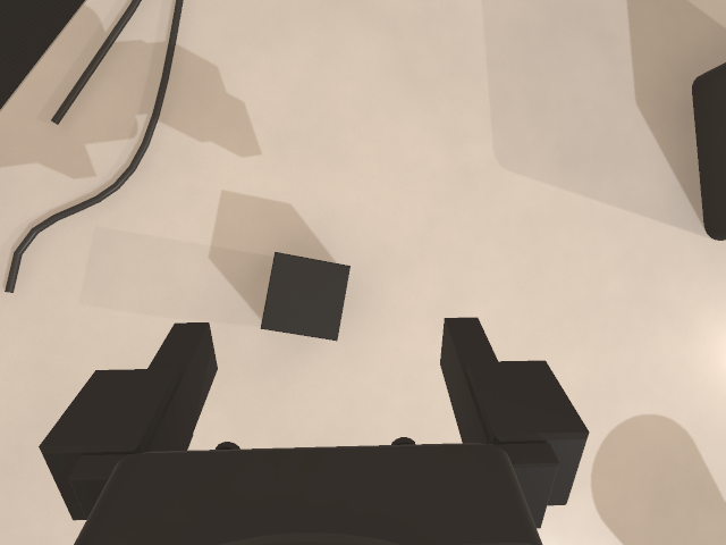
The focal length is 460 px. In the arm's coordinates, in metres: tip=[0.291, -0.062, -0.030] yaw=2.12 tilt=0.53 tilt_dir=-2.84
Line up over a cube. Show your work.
Cube: at (305, 296)
Going straight down, the gripper lands at: (316, 327)
Error right in the image ≈ -0.005 m
Error up in the image ≈ 0.013 m
Image right, in the arm's axes = (cos(yaw), sin(yaw)) = (cos(2.12), sin(2.12)) = (-0.522, 0.853)
Image up, in the arm's axes = (-sin(yaw), cos(yaw)) = (-0.853, -0.522)
Move = error right × image right + error up × image up = -0.005 × (-0.522, 0.853) + 0.013 × (-0.853, -0.522) = (-0.008, -0.011) m
Goal = tip + move = (0.291, -0.062) + (-0.008, -0.011) = (0.283, -0.073) m
Length of the move = √((-0.008)² + (-0.011)²) = 0.014 m
Lined up before moving (within 0.02 m)? 0.014 < 0.02, so yes
